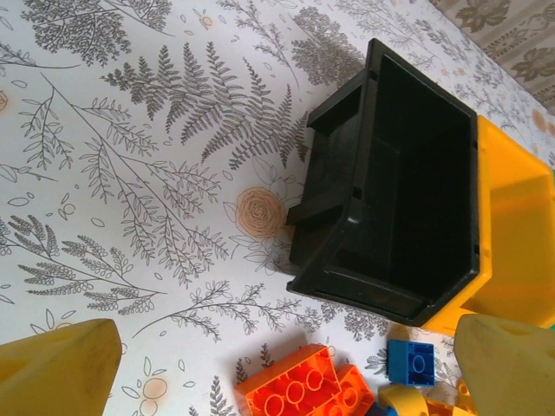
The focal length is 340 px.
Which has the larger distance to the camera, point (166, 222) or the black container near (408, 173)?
The black container near (408, 173)
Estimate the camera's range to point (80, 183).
Approximately 0.197m
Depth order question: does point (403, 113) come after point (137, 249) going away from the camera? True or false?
True
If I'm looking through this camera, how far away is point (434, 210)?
Approximately 0.277m
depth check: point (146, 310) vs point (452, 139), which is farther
Point (452, 139)
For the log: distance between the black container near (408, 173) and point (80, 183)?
Approximately 0.271m
